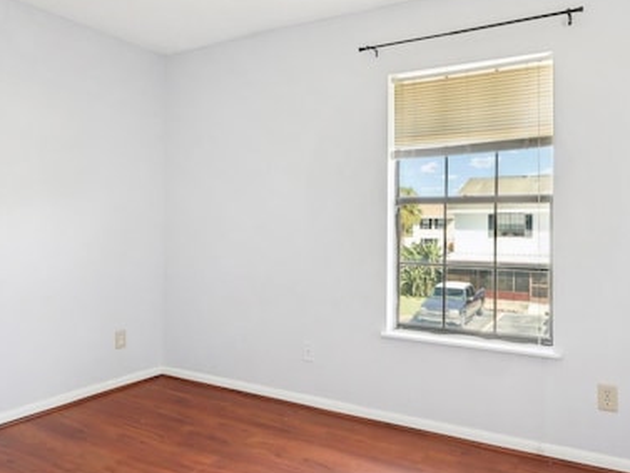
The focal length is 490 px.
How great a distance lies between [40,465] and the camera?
8.60ft

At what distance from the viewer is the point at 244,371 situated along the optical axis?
3.75 m

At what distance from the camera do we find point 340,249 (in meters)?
3.29

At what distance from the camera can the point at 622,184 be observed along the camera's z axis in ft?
7.87

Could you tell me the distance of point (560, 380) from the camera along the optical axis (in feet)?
8.42

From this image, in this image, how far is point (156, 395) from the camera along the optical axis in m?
3.70

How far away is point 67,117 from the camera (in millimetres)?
3485

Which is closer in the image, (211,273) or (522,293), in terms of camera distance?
(522,293)

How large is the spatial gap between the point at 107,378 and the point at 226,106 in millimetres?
2232

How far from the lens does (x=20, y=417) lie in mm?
3242

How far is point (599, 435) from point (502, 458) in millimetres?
503

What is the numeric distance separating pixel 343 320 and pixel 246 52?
209 cm

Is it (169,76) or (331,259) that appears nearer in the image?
(331,259)

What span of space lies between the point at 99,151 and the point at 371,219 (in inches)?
82.0

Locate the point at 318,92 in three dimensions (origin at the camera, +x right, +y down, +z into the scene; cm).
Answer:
(3, -98, 334)

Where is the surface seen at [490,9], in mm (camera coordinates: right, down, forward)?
(1003, -1297, 2725)

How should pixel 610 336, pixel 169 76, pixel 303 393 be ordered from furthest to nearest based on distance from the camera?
pixel 169 76 → pixel 303 393 → pixel 610 336

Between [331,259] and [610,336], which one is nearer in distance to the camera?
[610,336]

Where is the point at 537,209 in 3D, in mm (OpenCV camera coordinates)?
(1252, -152, 2698)

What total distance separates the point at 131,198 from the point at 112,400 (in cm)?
150

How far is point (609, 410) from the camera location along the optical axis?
245cm

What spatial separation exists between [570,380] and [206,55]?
3.39m

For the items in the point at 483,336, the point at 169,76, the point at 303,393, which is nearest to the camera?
the point at 483,336
